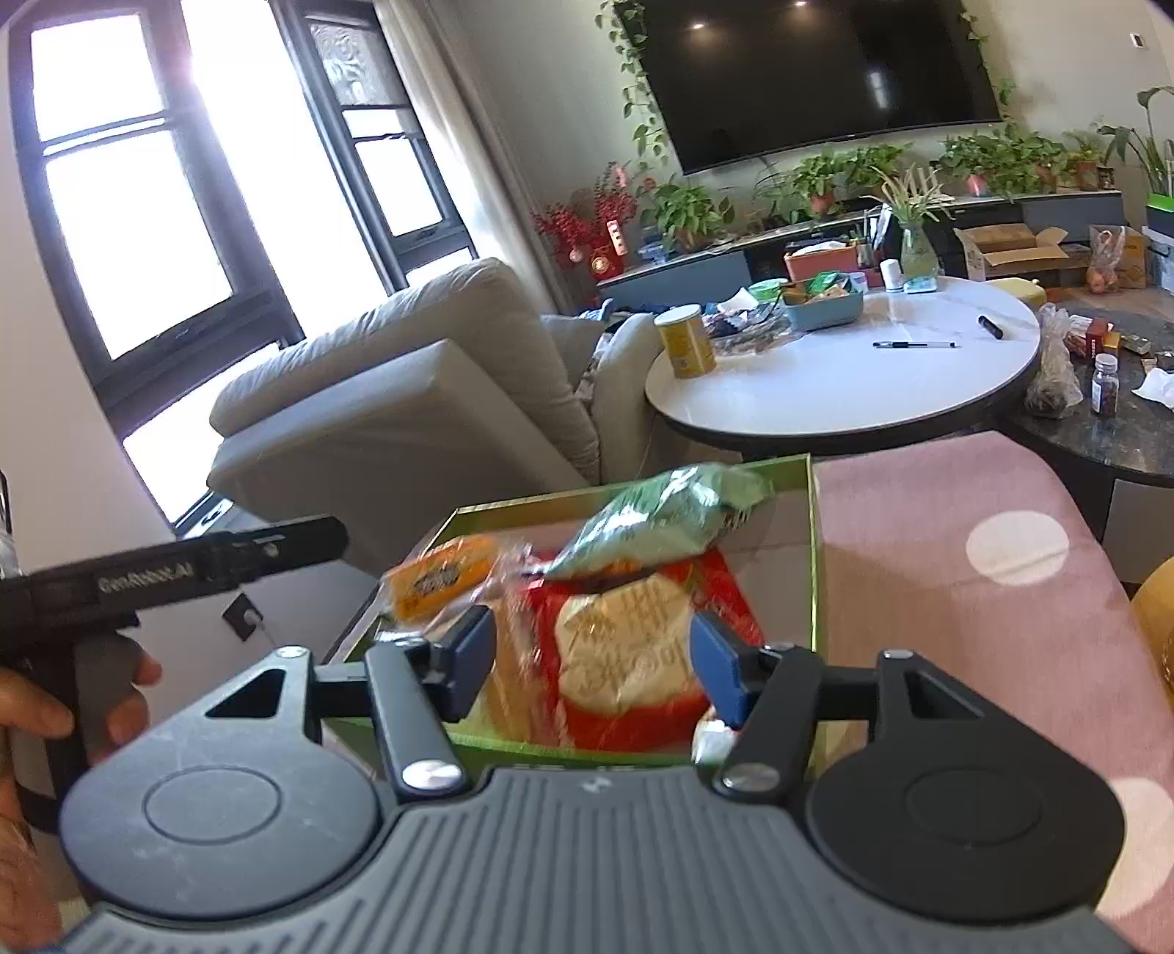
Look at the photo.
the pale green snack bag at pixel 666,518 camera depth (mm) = 290
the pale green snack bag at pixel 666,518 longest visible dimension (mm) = 133
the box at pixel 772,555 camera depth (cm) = 35.4
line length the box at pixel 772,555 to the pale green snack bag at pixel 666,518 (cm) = 10.8
